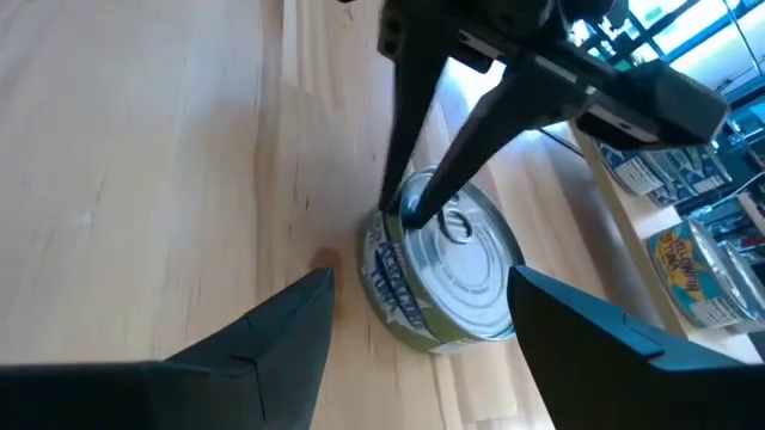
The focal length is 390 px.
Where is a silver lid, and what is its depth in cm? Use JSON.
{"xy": [463, 252], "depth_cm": 17.2}
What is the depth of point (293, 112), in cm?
19.5
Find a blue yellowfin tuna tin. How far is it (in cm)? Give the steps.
Pixel: (691, 263)
Opposite edges: (674, 226), (724, 326)
Size in pixels = sqrt((724 - 674)**2 + (326 - 226)**2) = 112 px
Physical size ~ 8.0 cm
Distance = focal length * physical size / size in pixels = 390 * 8.0 / 112 = 27.9 cm
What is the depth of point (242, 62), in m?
0.188
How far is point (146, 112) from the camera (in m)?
0.145
